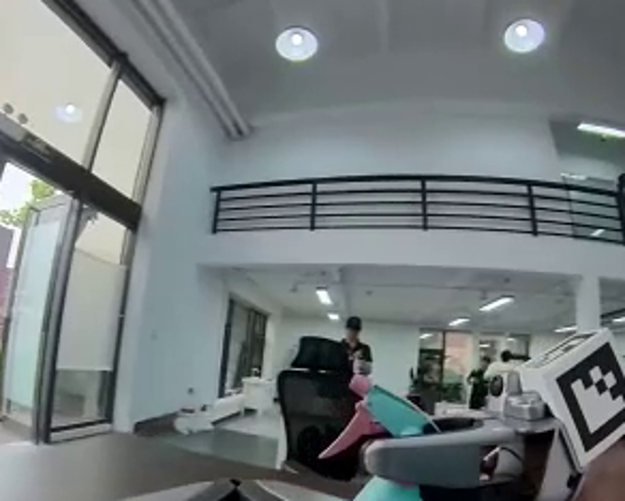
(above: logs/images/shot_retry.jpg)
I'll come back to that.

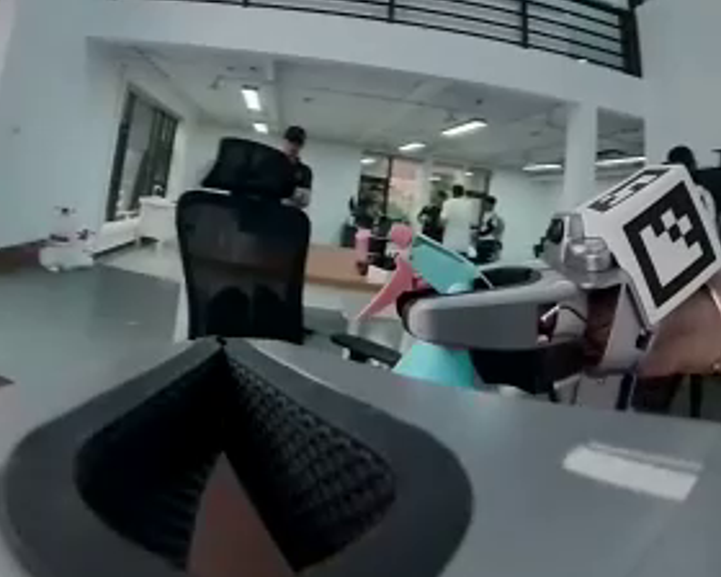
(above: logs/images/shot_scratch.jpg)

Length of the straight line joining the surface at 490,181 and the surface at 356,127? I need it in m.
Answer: approx. 2.07 metres
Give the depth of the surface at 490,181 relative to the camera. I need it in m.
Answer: approx. 5.66 metres
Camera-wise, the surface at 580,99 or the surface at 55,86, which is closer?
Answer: the surface at 55,86
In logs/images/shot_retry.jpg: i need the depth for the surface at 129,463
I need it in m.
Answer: approx. 0.57 metres
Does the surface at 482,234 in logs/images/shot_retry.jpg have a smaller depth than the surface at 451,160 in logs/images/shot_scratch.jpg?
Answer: yes
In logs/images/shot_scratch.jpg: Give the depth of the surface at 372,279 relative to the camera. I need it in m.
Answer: approx. 1.64 metres
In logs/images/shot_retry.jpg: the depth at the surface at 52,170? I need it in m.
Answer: approx. 2.28 metres
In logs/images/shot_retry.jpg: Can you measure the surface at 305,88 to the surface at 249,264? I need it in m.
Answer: approx. 2.85 metres
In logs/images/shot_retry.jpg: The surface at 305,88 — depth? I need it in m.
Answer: approx. 4.99 metres
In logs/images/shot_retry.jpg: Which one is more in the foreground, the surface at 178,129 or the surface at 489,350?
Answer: the surface at 178,129
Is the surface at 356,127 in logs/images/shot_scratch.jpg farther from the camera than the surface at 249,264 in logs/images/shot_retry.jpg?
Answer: yes
